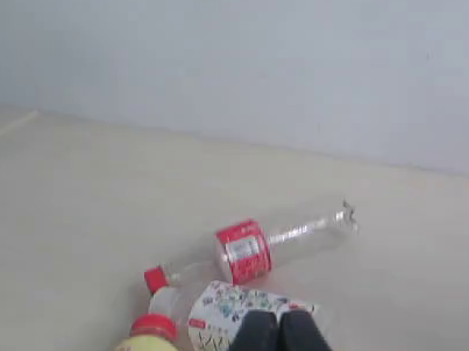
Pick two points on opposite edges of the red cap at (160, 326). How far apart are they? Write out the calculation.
Physical size: about 3.9 cm
Edges: (134, 322), (176, 329)
Size in the image = sqrt((176 - 134)^2 + (329 - 322)^2) = 43 px
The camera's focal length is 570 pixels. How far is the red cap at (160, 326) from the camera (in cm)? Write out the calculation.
Depth = focal length * physical size / size in the image = 570 * 3.9 / 43 = 51.7 cm
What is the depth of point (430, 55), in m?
0.701
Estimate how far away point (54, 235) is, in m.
0.750
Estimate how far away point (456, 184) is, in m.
0.755
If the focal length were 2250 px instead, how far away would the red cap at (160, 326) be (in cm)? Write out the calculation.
Depth = focal length * physical size / size in the image = 2250 * 3.9 / 43 = 204.1 cm
